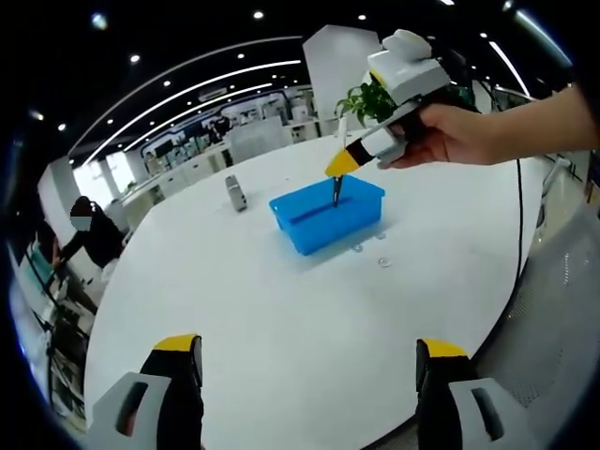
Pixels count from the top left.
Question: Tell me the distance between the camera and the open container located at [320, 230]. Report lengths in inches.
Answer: 10.9

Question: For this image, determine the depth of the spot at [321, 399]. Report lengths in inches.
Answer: 5.5

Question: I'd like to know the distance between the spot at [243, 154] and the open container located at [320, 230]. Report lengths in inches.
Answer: 58.1

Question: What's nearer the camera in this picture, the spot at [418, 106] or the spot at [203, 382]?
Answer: spot at [418, 106]

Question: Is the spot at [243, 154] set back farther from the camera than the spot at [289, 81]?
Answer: No.

